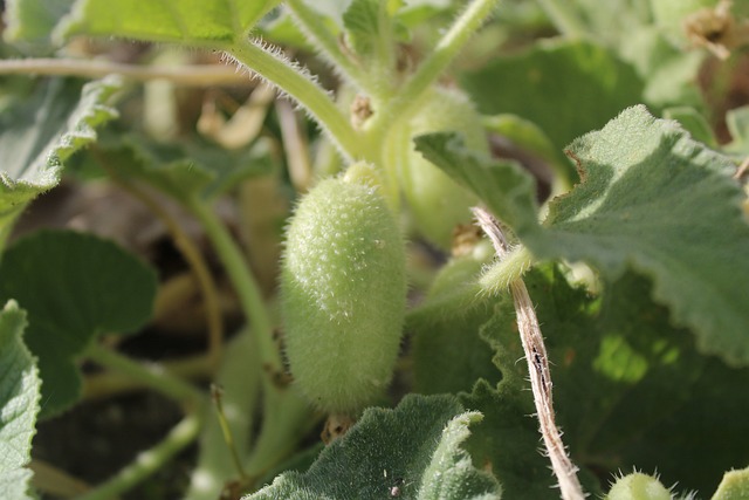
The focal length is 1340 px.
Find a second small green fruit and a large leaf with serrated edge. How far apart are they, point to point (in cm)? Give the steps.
Second small green fruit: at (430, 178), depth: about 27.2 cm
Large leaf with serrated edge: at (183, 164), depth: about 28.9 cm
Difference in the image plane: about 5.3 cm
Depth difference = 28.9 - 27.2 = 1.7 cm
Straight-line distance = sqrt(difference in the image plane^2 + depth difference^2) = sqrt(5.3^2 + 1.7^2) = 5.6 cm
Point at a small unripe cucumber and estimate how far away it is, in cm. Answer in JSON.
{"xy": [344, 293], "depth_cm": 23.4}
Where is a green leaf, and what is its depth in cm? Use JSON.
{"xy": [557, 88], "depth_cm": 32.0}
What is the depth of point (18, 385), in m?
0.230
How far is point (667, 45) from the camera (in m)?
0.306
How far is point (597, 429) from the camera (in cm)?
26.0
